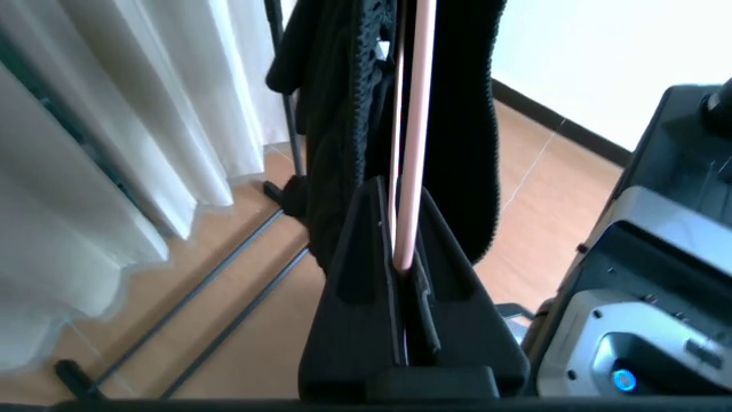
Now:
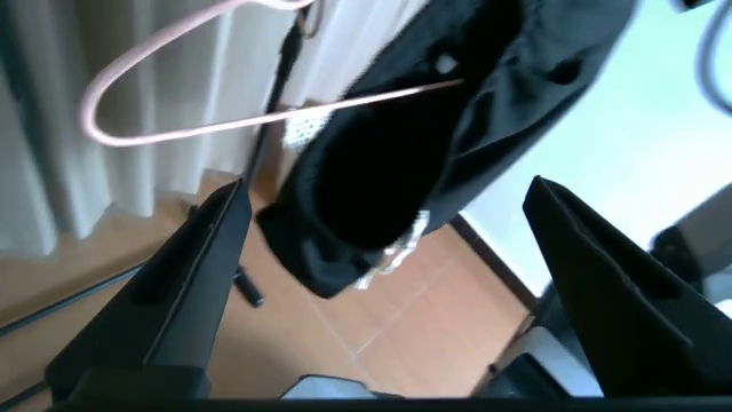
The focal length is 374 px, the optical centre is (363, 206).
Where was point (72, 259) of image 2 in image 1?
[184, 258]
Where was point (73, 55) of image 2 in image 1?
[101, 80]
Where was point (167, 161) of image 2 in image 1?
[225, 150]
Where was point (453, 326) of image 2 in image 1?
[558, 225]
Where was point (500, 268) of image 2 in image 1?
[600, 149]
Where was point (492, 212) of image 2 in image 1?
[573, 89]
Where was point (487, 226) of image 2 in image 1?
[572, 107]
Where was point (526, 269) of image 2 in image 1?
[633, 140]
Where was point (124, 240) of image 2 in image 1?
[218, 232]
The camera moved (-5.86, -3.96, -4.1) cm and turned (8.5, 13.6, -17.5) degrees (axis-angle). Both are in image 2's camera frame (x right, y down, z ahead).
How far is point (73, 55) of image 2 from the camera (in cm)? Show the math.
Match in image 1: (101, 80)
Lens distortion: small
Without the rotation = (101, 80) rotated by (-8.5, -13.6, 17.5) degrees = (18, 23)
Disparity in x = 18 - 73 = -55 px
Pixels from centre = 18 - 363 = -345 px
Depth = (focal length * move right - pixels from centre * move ahead) / disparity = (374 * (-5.86) - (-345) * (-4.1)) / (-55) = (-2191.64 - 1414.5) / (-55) = -3606.14 / (-55) = 65.6 cm
